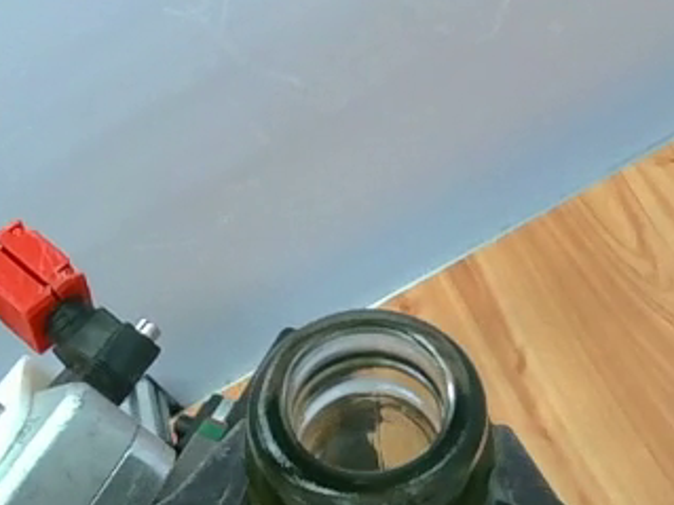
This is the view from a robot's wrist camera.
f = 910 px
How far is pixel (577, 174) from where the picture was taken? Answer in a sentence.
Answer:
Pixel (577, 174) lies at roughly 72.9 centimetres from the camera.
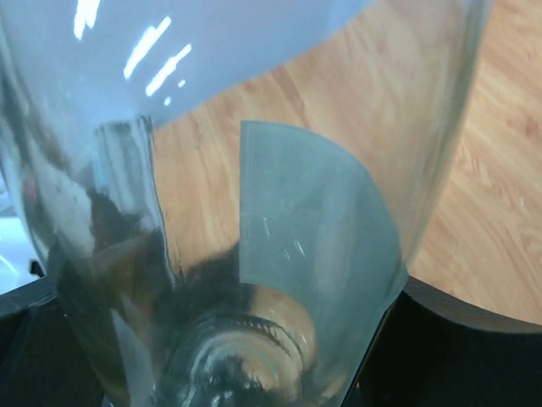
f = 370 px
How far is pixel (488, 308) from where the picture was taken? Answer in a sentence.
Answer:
Pixel (488, 308) lies at roughly 34.8 centimetres from the camera.
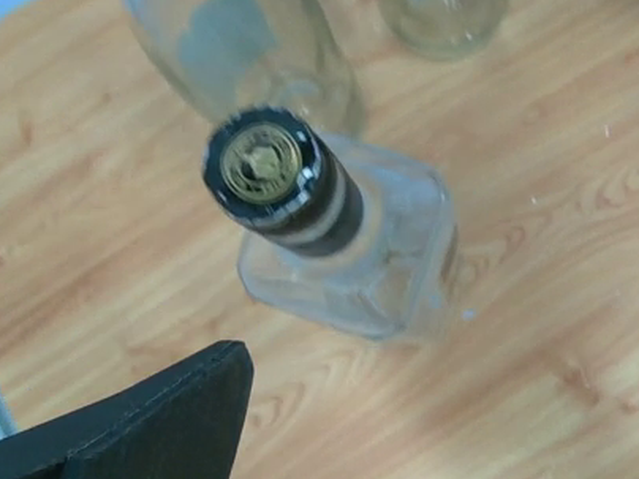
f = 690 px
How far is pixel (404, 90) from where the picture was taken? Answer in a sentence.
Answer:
Pixel (404, 90) lies at roughly 45.0 centimetres from the camera.
